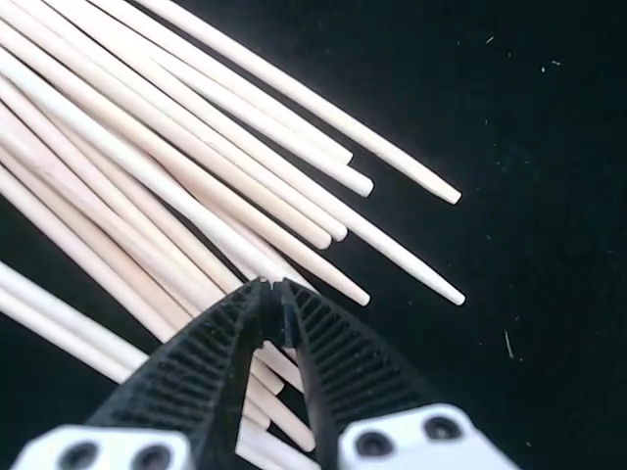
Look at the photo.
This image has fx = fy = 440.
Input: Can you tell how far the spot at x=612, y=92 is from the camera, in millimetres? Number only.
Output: 161
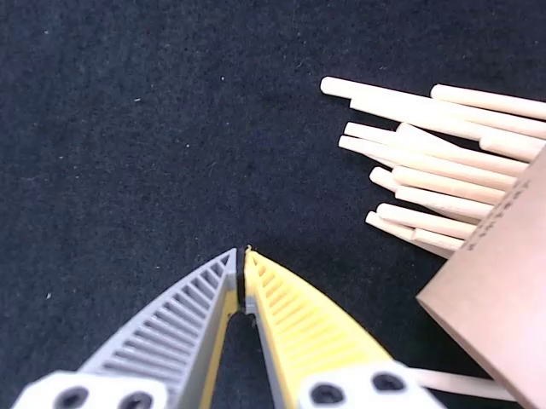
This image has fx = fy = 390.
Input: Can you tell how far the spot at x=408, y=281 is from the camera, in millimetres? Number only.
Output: 133
